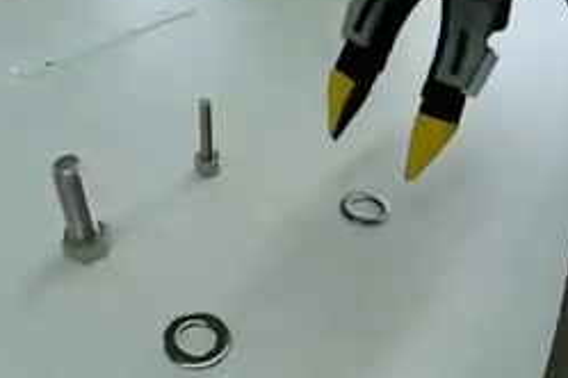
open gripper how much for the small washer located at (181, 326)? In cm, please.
The real-world width of the small washer located at (181, 326) is close to 3.5 centimeters.
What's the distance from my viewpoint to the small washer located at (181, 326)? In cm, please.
The estimated depth of the small washer located at (181, 326) from the camera is 25.8 centimeters.
